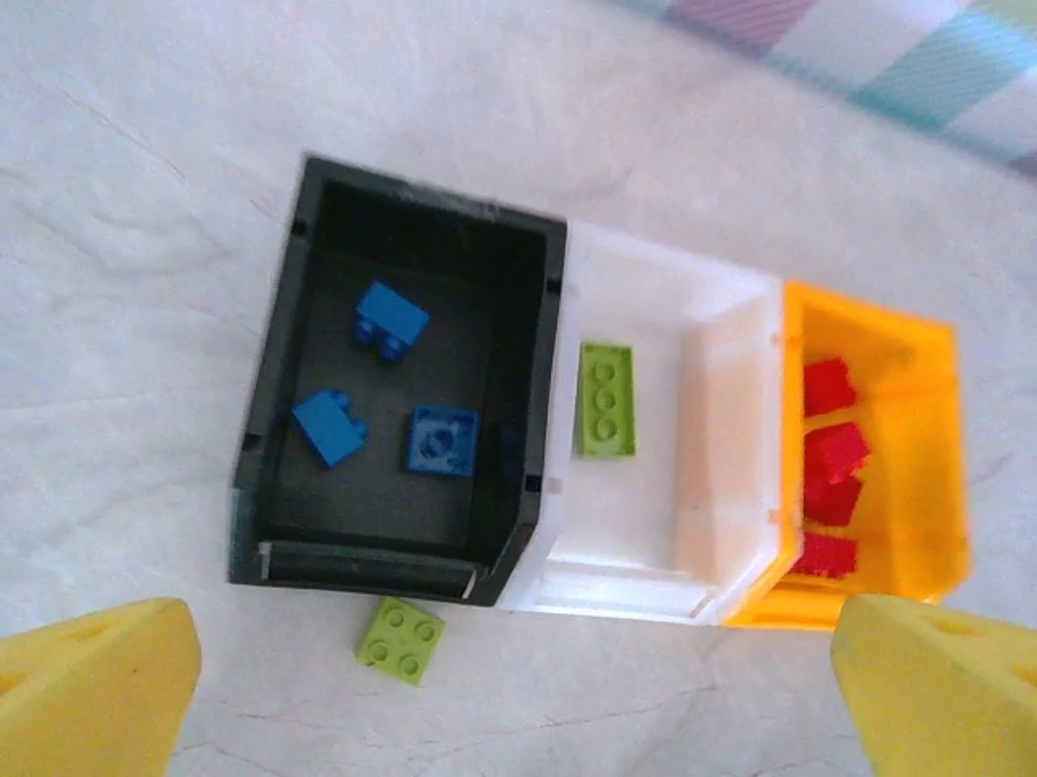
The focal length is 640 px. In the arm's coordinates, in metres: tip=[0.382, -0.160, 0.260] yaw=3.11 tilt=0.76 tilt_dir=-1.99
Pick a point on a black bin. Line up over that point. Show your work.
Black bin: pixel (268, 405)
Where the gripper would land: (358, 573)
Gap right in the image ~ -0.041 m
Gap up in the image ~ 0.065 m
Image right, in the arm's axes = (cos(yaw), sin(yaw)) = (cos(3.11), sin(3.11)) = (-1.000, 0.032)
Image up, in the arm's axes = (-sin(yaw), cos(yaw)) = (-0.032, -1.000)
Move = gap right * image right + gap up * image up = -0.041 * (-1.000, 0.032) + 0.065 * (-0.032, -1.000) = (0.039, -0.066) m
New position = tip + move = (0.382, -0.160) + (0.039, -0.066) = (0.421, -0.226) m
Distance to move = sqrt(0.039**2 + (-0.066)**2) = 0.077 m
Lined up already (within 0.02 m)? 0.077 >= 0.02, so no
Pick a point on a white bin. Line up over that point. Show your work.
White bin: pixel (713, 405)
Where the gripper would land: (358, 573)
Gap right in the image ~ 0.187 m
Gap up in the image ~ 0.086 m
Image right, in the arm's axes = (cos(yaw), sin(yaw)) = (cos(3.11), sin(3.11)) = (-1.000, 0.032)
Image up, in the arm's axes = (-sin(yaw), cos(yaw)) = (-0.032, -1.000)
Move = gap right * image right + gap up * image up = 0.187 * (-1.000, 0.032) + 0.086 * (-0.032, -1.000) = (-0.190, -0.080) m
New position = tip + move = (0.382, -0.160) + (-0.190, -0.080) = (0.192, -0.240) m
Distance to move = sqrt((-0.190)**2 + (-0.080)**2) = 0.206 m
Lined up already (within 0.02 m)? 0.206 >= 0.02, so no
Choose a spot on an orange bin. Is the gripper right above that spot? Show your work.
Orange bin: pixel (932, 454)
Where the gripper would land: (358, 573)
Gap right in the image ~ 0.307 m
Gap up in the image ~ 0.059 m
Image right, in the arm's axes = (cos(yaw), sin(yaw)) = (cos(3.11), sin(3.11)) = (-1.000, 0.032)
Image up, in the arm's axes = (-sin(yaw), cos(yaw)) = (-0.032, -1.000)
Move = gap right * image right + gap up * image up = 0.307 * (-1.000, 0.032) + 0.059 * (-0.032, -1.000) = (-0.309, -0.049) m
New position = tip + move = (0.382, -0.160) + (-0.309, -0.049) = (0.073, -0.209) m
Distance to move = sqrt((-0.309)**2 + (-0.049)**2) = 0.313 m
Lined up (within 0.02 m)? 0.313 >= 0.02, so no
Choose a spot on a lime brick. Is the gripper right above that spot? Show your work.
Lime brick: pixel (606, 399)
Where the gripper would land: (358, 573)
Gap right in the image ~ 0.136 m
Gap up in the image ~ 0.092 m
Image right, in the arm's axes = (cos(yaw), sin(yaw)) = (cos(3.11), sin(3.11)) = (-1.000, 0.032)
Image up, in the arm's axes = (-sin(yaw), cos(yaw)) = (-0.032, -1.000)
Move = gap right * image right + gap up * image up = 0.136 * (-1.000, 0.032) + 0.092 * (-0.032, -1.000) = (-0.139, -0.088) m
New position = tip + move = (0.382, -0.160) + (-0.139, -0.088) = (0.243, -0.248) m
Distance to move = sqrt((-0.139)**2 + (-0.088)**2) = 0.165 m
Lined up (within 0.02 m)? 0.165 >= 0.02, so no
